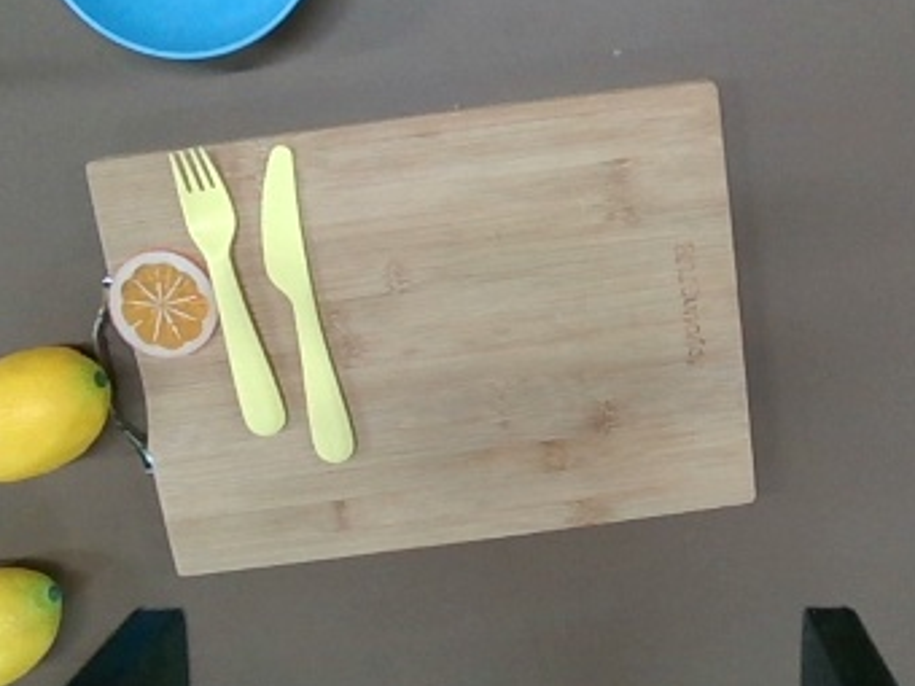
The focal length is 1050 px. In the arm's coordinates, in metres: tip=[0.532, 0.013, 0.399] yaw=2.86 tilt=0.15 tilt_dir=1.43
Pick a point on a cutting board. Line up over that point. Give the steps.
Cutting board: pixel (520, 264)
Going straight down, the gripper lands at: (526, 183)
Error right in the image: about -0.005 m
Error up in the image: about -0.043 m
Image right, in the arm's axes = (cos(yaw), sin(yaw)) = (cos(2.86), sin(2.86)) = (-0.961, 0.278)
Image up, in the arm's axes = (-sin(yaw), cos(yaw)) = (-0.278, -0.961)
Move = error right * image right + error up * image up = -0.005 * (-0.961, 0.278) + (-0.043) * (-0.278, -0.961) = (0.017, 0.040) m
Target = tip + move = (0.532, 0.013) + (0.017, 0.040) = (0.549, 0.053) m
Distance to move = sqrt(0.017^2 + 0.040^2) = 0.043 m
Lined up to begin with (within 0.02 m)? 0.043 >= 0.02, so no
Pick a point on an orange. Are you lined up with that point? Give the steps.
Orange: pixel (162, 308)
Going straight down, the gripper lands at: (526, 183)
Error right in the image: about -0.194 m
Error up in the image: about -0.060 m
Image right, in the arm's axes = (cos(yaw), sin(yaw)) = (cos(2.86), sin(2.86)) = (-0.961, 0.278)
Image up, in the arm's axes = (-sin(yaw), cos(yaw)) = (-0.278, -0.961)
Move = error right * image right + error up * image up = -0.194 * (-0.961, 0.278) + (-0.060) * (-0.278, -0.961) = (0.203, 0.004) m
Target = tip + move = (0.532, 0.013) + (0.203, 0.004) = (0.735, 0.017) m
Distance to move = sqrt(0.203^2 + 0.004^2) = 0.203 m
Lined up (within 0.02 m)? 0.203 >= 0.02, so no
